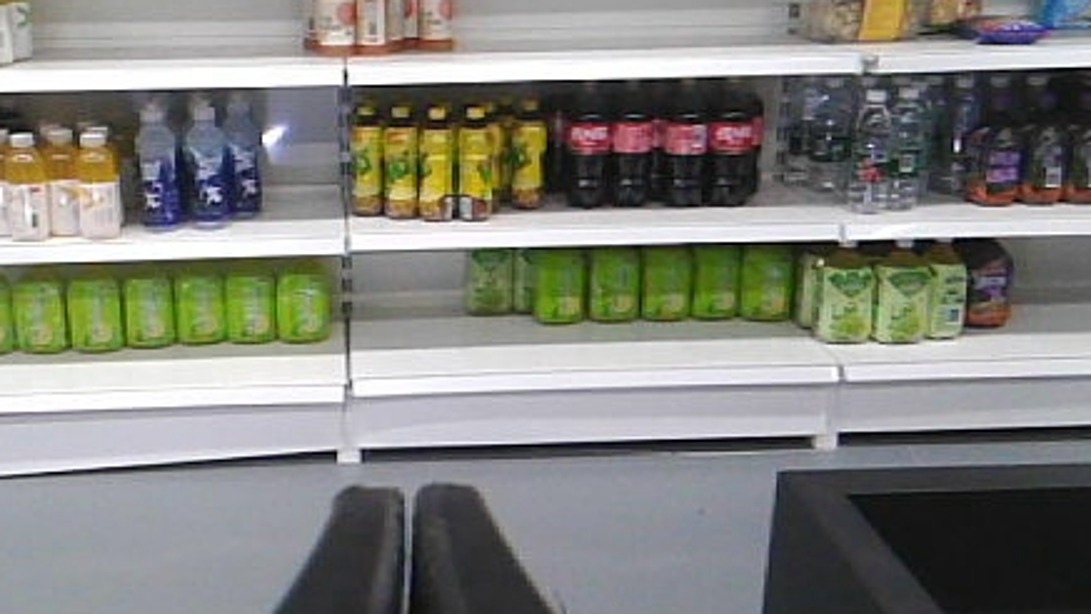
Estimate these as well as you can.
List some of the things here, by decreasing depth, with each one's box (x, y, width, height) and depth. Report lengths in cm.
- white shelf: [350, 300, 486, 99], 236.8 cm
- dark soda bottle: [662, 82, 47, 125], 228.9 cm

